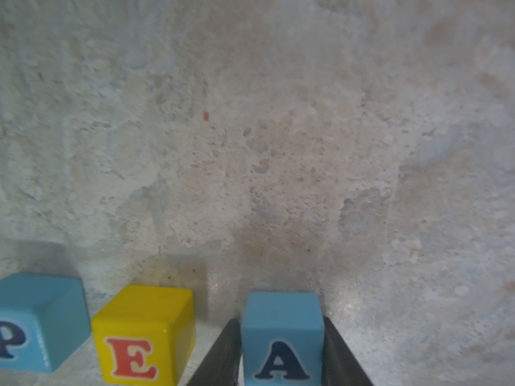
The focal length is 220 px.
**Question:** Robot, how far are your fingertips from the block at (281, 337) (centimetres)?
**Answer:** 2.4 centimetres.

